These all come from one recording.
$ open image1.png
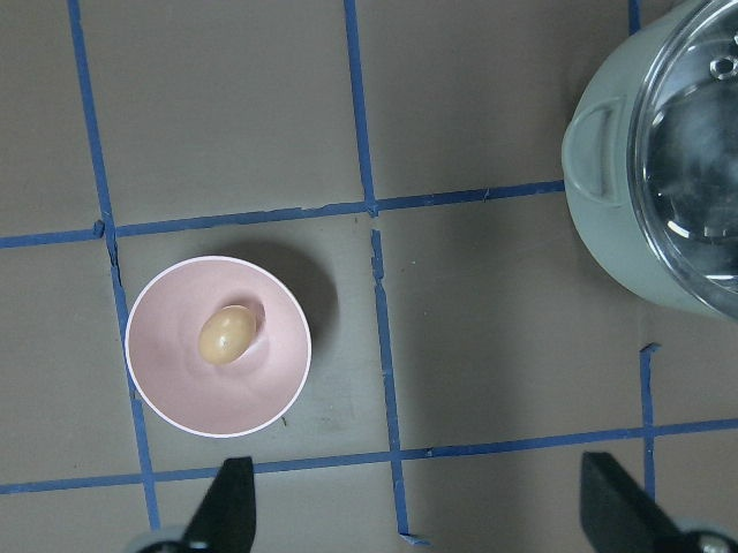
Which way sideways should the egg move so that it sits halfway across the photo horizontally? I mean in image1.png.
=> right
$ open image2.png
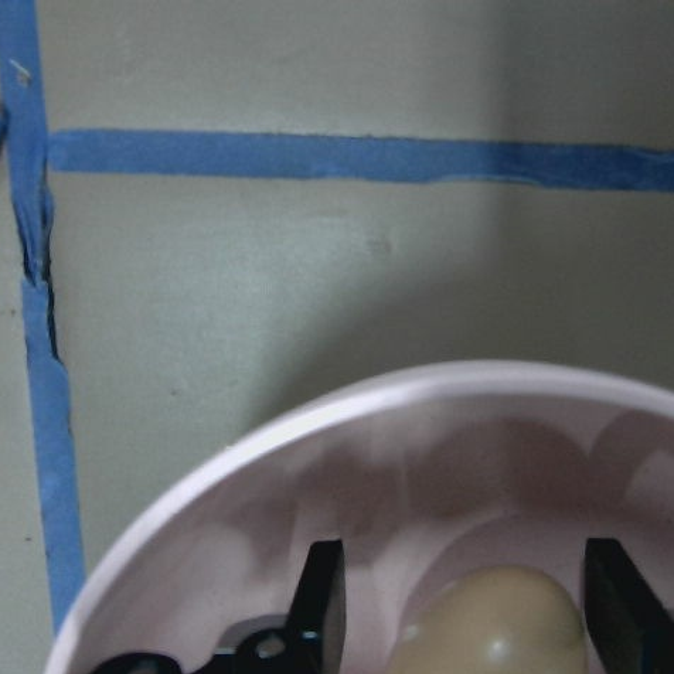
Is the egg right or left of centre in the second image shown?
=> right
